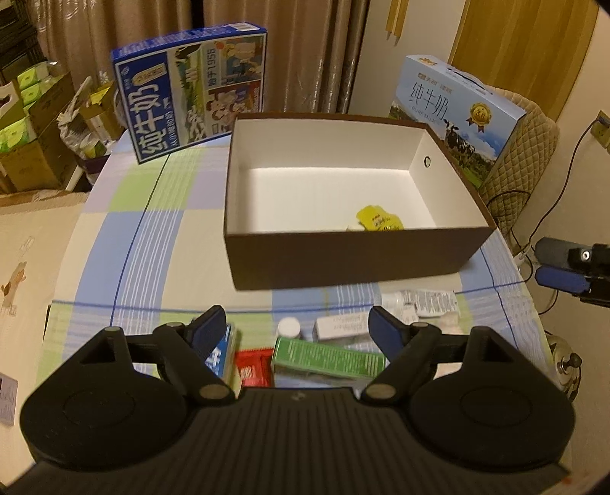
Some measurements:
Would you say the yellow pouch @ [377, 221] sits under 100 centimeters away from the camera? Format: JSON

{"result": true}

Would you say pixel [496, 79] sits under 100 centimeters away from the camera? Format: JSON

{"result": true}

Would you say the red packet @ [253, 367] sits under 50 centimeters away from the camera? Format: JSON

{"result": true}

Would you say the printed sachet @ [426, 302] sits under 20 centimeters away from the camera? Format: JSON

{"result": false}

